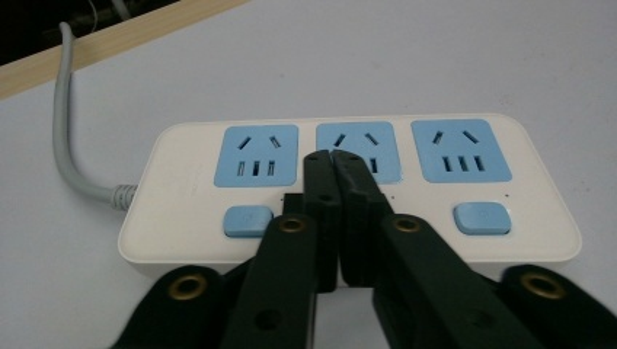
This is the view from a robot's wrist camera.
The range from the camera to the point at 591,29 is 0.225 m.
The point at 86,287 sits 0.137 m from the camera.
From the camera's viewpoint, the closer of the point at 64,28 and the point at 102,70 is the point at 102,70.
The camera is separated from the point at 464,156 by 0.129 m.
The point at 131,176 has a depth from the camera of 0.173 m.
